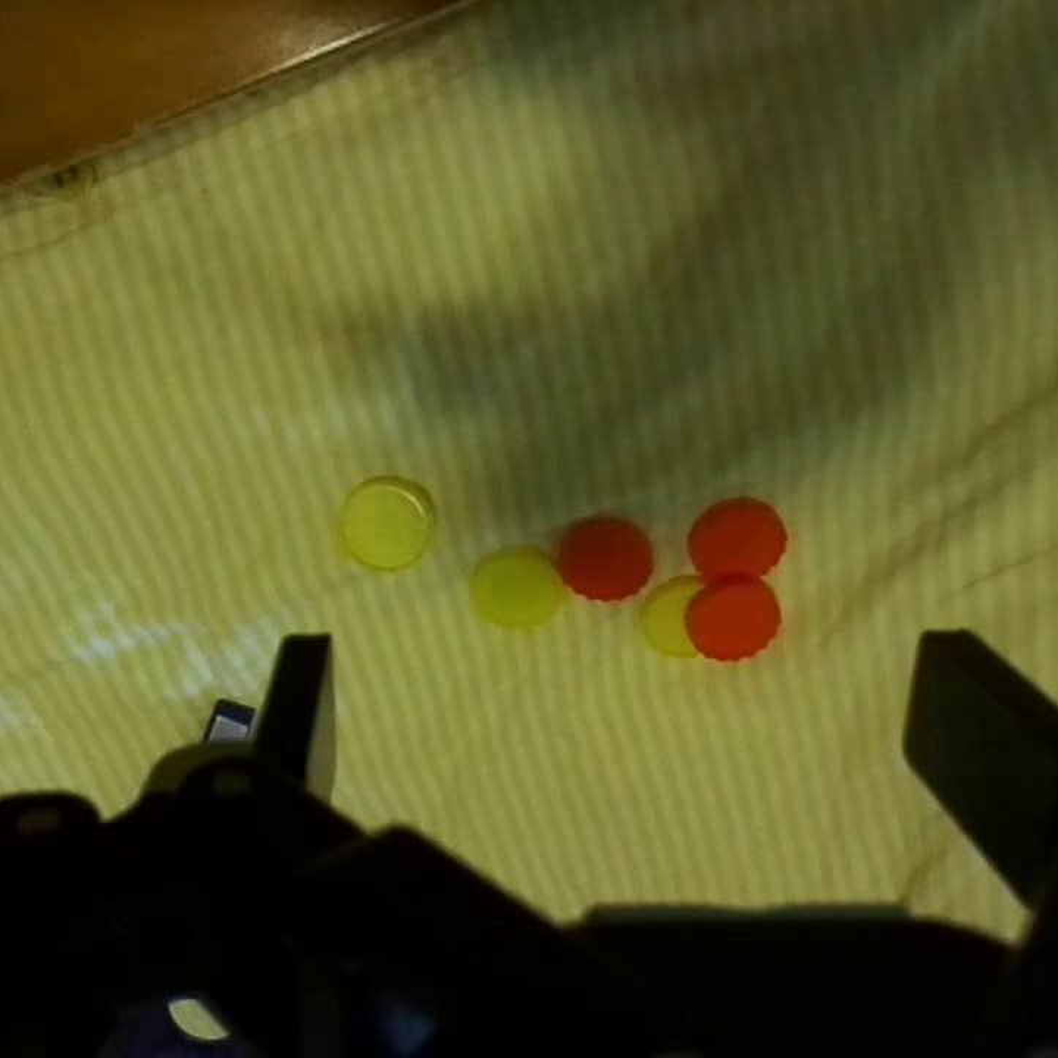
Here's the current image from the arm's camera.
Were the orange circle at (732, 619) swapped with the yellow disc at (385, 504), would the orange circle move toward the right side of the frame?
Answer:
No.
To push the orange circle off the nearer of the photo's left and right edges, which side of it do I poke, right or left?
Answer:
Left.
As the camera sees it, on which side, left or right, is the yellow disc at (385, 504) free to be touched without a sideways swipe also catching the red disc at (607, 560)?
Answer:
Left.
